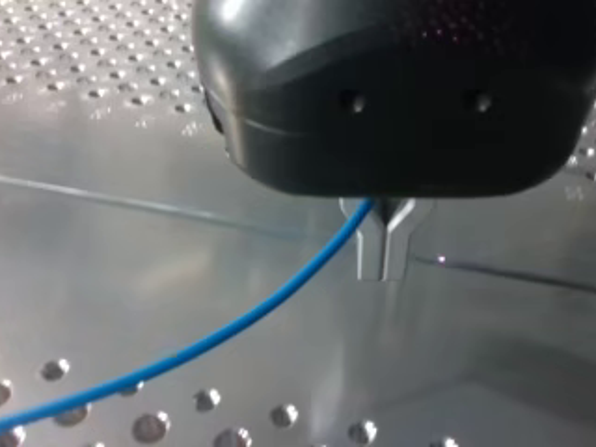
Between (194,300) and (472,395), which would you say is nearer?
(472,395)

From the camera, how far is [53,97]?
0.26 metres

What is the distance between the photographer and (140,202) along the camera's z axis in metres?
0.21

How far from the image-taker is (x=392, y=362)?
0.508 feet

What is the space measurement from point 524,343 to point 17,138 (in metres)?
0.20

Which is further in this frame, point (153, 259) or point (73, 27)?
point (73, 27)

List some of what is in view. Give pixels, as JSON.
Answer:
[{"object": "blue cable", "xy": [248, 319]}]

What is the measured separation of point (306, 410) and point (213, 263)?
0.06m

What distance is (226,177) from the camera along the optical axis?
21.9 centimetres

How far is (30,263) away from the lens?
180 mm

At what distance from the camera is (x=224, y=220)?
0.655 feet

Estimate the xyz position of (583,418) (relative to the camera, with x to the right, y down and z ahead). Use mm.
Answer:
(75, 51, 143)

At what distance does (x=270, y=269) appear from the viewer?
18.2 cm

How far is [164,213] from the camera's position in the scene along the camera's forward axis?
201mm

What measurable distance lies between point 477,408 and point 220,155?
0.14 metres

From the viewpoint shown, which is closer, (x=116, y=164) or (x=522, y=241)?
(x=522, y=241)

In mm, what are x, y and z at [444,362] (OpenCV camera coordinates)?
(41, 39, 155)

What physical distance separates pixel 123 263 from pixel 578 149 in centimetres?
19.7
